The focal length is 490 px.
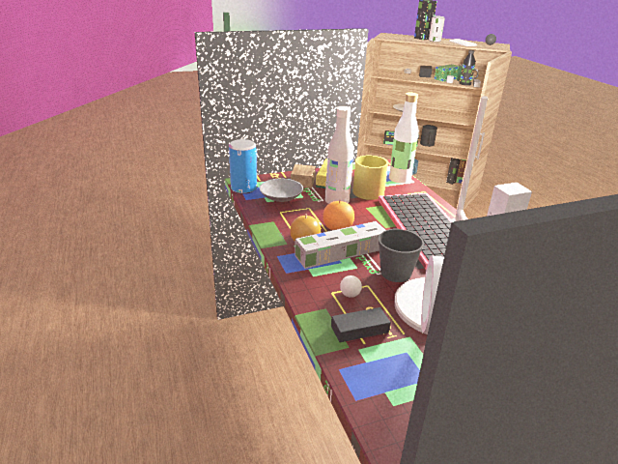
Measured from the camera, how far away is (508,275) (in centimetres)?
37.5

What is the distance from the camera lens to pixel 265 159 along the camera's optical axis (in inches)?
62.98

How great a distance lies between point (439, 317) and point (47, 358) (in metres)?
1.663

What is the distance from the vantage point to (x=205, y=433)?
56.73 inches

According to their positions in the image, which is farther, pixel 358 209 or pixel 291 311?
pixel 358 209

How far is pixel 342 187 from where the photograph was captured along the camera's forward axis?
1169 mm

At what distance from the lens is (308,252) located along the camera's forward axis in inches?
37.19

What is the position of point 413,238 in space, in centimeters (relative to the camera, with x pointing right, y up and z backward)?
(20.2, -1.2, -94.6)

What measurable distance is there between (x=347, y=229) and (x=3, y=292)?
1628mm

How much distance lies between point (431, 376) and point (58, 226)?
2401mm

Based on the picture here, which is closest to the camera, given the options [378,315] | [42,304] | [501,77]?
[378,315]

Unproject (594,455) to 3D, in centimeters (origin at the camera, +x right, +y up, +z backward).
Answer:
(36.0, -28.2, -61.9)

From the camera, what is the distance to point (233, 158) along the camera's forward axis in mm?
1183

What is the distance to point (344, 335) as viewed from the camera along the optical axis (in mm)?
783

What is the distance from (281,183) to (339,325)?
1.809 feet

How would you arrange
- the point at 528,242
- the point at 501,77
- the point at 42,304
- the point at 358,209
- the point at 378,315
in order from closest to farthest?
the point at 528,242
the point at 378,315
the point at 358,209
the point at 42,304
the point at 501,77

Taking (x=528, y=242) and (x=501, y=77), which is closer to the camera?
(x=528, y=242)

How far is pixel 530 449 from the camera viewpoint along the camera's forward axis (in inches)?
21.46

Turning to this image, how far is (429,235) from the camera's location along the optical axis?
105.6 cm

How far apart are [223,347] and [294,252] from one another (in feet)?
2.883

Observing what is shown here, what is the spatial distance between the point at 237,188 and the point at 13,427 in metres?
0.991

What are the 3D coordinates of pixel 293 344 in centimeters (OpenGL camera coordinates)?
(-5.7, -40.6, -176.8)

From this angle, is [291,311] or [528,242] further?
[291,311]
